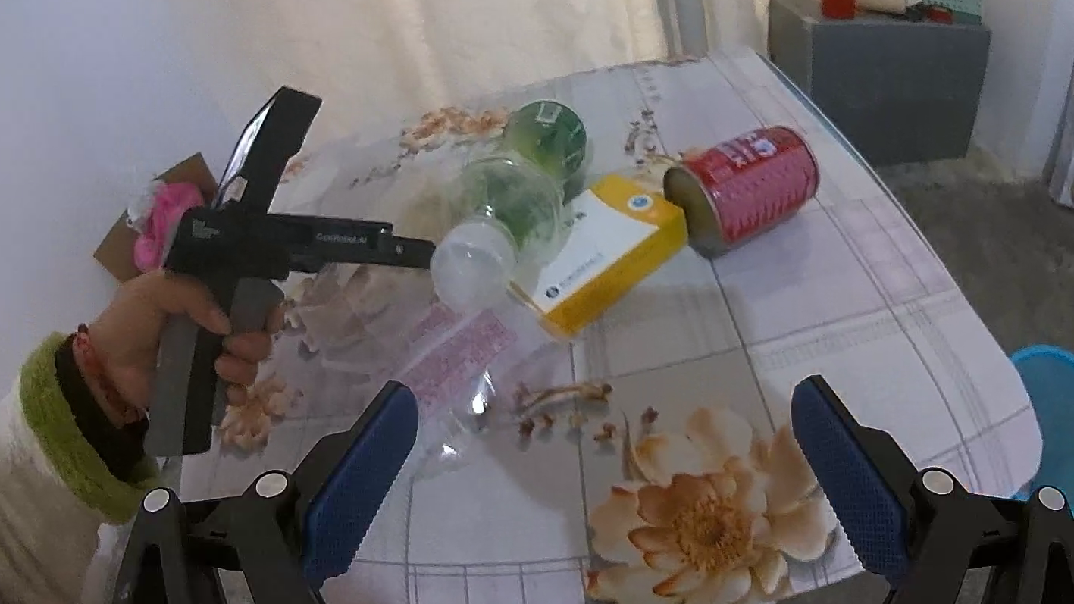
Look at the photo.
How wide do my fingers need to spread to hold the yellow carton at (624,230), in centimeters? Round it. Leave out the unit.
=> 6
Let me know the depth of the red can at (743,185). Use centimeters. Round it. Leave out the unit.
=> 27
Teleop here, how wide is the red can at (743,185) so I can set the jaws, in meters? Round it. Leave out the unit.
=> 0.06
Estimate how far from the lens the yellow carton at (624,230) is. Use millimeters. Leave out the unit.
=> 293
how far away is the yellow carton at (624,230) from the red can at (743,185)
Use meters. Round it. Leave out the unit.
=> 0.08
